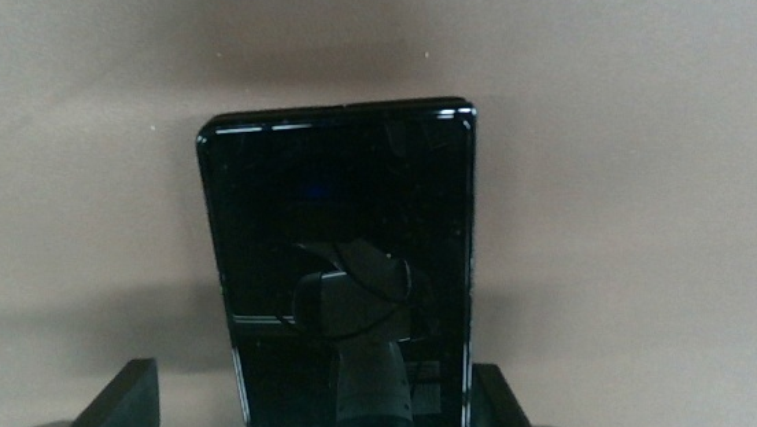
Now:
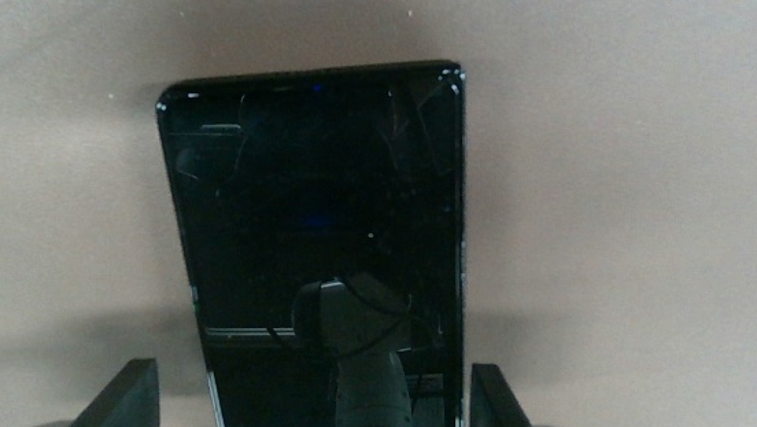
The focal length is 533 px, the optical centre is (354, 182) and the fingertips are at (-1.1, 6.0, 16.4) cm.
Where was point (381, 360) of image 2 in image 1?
[381, 350]
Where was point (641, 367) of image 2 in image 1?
[638, 347]
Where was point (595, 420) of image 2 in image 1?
[592, 396]
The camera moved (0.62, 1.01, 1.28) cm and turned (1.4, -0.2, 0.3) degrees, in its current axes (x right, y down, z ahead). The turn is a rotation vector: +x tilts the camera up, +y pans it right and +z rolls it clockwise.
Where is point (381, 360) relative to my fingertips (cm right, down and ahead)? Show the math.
Match in image 1: (381, 350)
Lens distortion: small
Corrected for the turn = (381, 350) rotated by (-1.4, 0.2, -0.3) degrees = (384, 364)
Parallax in y = 364 - 360 = 4 px, too small to triangulate
Depth by eye: about 14.5 cm
Right of the camera = (x - centre x) * depth / focal length = (381 - 354) * 14.5 / 533 = 0.7 cm
Down from the camera = (y - centre y) * depth / focal length = (360 - 182) * 14.5 / 533 = 4.8 cm
From the fingertips = (right, down, depth) - fingertips = (0.7, 4.8, 14.5) - (-1.1, 6.0, 16.4) = (1.8, -1.2, -1.9) cm
Between the fingers? maybe
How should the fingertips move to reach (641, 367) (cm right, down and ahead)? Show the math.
Match in image 1: (638, 347)
Lens distortion: small
Corrected for the turn = (638, 347) rotated by (-1.4, 0.2, -0.3) degrees = (644, 360)
Parallax in y = 360 - 367 = -7 px, too small to triangulate
Depth by eye: about 16.5 cm
Right of the camera = (x - centre x) * depth / focal length = (641 - 354) * 16.5 / 533 = 8.9 cm
Down from the camera = (y - centre y) * depth / focal length = (367 - 182) * 16.5 / 533 = 5.7 cm
From the fingertips = (right, down, depth) - fingertips = (8.9, 5.7, 16.5) - (-1.1, 6.0, 16.4) = (10.0, -0.3, 0.1) cm
Between the fingers? no
